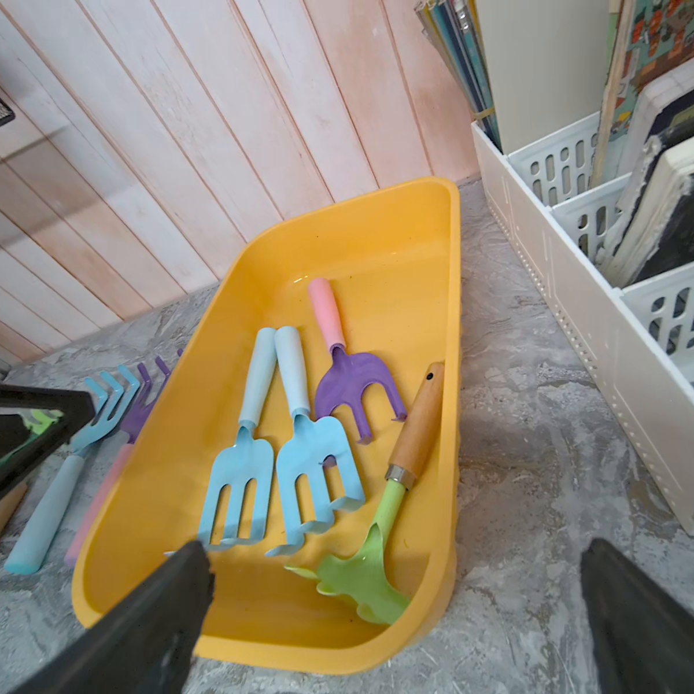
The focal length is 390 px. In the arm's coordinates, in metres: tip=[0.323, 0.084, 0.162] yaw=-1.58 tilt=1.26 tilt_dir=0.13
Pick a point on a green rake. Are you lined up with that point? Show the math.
Green rake: at (365, 576)
Where the gripper would land if lowered vertically: (517, 655)
Gap right in the picture: about -0.079 m
Gap up in the picture: about 0.036 m
Picture right, in the arm's axes = (cos(yaw), sin(yaw)) = (cos(-1.58), sin(-1.58)) = (-0.009, -1.000)
Picture up, in the arm's axes = (-sin(yaw), cos(yaw)) = (1.000, -0.009)
Move = gap right * picture right + gap up * picture up = -0.079 * (-0.009, -1.000) + 0.036 * (1.000, -0.009) = (0.037, 0.079) m
New position = tip + move = (0.323, 0.084) + (0.037, 0.079) = (0.360, 0.163) m
Distance to move = sqrt(0.037^2 + 0.079^2) = 0.087 m
Lined up (within 0.02 m)? 0.087 >= 0.02, so no
